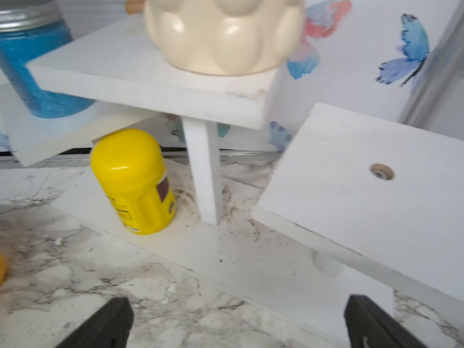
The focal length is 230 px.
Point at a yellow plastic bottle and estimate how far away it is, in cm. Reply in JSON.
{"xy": [127, 158], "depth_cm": 23.7}
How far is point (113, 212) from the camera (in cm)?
33.4
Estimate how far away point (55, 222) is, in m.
0.343
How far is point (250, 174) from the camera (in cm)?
40.3
